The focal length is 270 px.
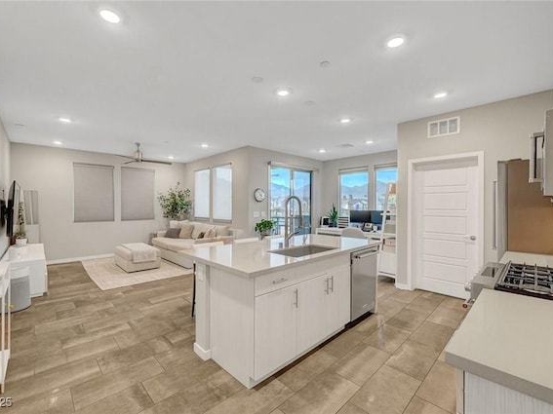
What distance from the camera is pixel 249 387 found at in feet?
6.52

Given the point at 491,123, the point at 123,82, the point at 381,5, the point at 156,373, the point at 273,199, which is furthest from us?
the point at 273,199

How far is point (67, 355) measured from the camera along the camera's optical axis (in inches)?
94.9

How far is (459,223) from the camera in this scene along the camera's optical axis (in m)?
3.98

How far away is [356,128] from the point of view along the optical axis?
4746mm

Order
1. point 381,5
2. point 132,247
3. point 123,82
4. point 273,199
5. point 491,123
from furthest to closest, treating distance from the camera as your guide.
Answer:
point 273,199
point 132,247
point 491,123
point 123,82
point 381,5

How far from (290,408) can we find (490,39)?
321 centimetres

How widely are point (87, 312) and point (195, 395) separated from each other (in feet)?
7.67

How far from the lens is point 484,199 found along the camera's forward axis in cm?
368

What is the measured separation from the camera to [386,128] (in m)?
4.71

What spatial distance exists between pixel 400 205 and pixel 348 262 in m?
2.05

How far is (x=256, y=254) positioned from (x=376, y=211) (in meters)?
4.58

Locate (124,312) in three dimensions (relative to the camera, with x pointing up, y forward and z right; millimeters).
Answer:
(-1351, 3367, -1954)

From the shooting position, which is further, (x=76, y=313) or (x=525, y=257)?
(x=76, y=313)

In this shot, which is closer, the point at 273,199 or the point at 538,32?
the point at 538,32

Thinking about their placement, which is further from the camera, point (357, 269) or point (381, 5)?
point (357, 269)

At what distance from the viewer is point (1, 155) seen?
14.1 feet

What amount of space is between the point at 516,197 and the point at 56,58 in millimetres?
4327

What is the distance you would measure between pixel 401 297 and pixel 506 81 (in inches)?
118

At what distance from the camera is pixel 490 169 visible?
3.62 m

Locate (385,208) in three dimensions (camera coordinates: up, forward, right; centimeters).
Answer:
(-4, 519, 209)

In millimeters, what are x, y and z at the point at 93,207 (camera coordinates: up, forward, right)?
(-27, 6761, -4742)

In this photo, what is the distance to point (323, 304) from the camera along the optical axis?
8.41 ft
